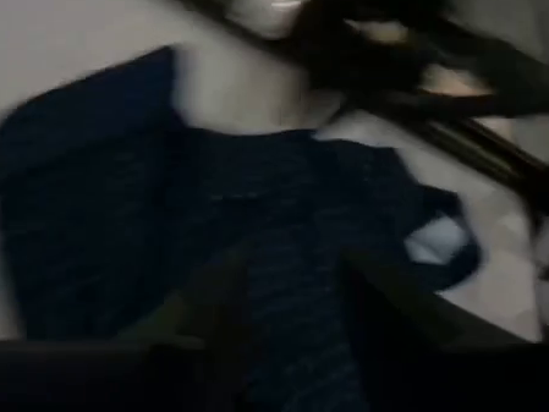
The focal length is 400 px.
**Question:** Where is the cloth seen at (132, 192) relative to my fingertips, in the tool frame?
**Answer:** left 10.9 centimeters, down 4.2 centimeters, forward 17.9 centimeters

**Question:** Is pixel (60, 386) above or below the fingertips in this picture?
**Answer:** below

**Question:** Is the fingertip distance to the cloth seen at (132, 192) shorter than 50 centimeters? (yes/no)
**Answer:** yes

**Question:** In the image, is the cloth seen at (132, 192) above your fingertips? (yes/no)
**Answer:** yes

